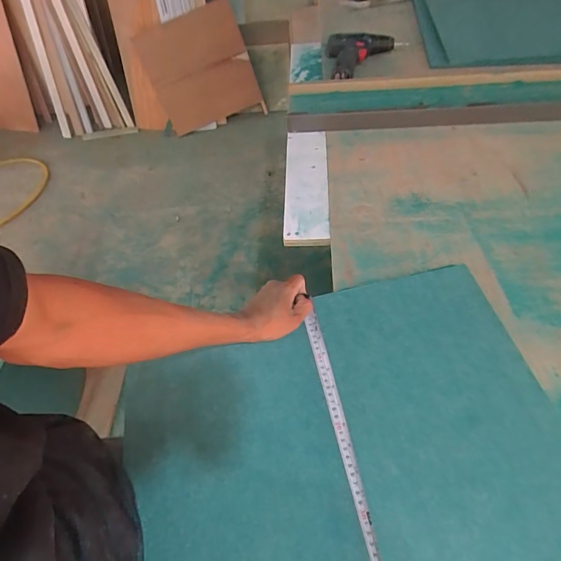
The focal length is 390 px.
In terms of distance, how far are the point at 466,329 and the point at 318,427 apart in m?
0.25

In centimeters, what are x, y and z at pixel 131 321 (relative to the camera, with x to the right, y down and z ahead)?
(-14.8, 4.0, 39.0)

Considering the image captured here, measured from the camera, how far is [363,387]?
524 mm

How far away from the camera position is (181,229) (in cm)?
188.0

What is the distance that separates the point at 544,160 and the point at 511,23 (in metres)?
0.38

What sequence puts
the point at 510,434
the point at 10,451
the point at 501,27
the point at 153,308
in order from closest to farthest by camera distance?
the point at 10,451 < the point at 153,308 < the point at 510,434 < the point at 501,27

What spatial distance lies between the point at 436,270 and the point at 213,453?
1.393 ft

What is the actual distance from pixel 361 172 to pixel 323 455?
515mm

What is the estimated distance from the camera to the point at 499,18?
2.922 ft

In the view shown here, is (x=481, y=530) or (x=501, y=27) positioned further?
(x=501, y=27)

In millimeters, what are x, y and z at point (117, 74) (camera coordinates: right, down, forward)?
(-969, -1227, 2339)

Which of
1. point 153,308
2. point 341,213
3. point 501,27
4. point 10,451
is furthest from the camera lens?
point 501,27

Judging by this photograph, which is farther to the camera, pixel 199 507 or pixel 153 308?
pixel 199 507

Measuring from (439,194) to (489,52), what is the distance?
461mm

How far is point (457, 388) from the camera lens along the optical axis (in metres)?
0.51

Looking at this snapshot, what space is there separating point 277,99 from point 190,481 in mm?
1944

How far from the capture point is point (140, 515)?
470 mm

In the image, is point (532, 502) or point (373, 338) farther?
point (373, 338)

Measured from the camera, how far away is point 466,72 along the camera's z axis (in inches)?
33.78

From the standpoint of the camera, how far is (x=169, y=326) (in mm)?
430

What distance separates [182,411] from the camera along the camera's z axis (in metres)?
0.54

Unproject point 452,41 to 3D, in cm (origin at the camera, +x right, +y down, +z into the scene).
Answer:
(40.3, -56.1, 92.0)

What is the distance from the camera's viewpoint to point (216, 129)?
6.967 feet
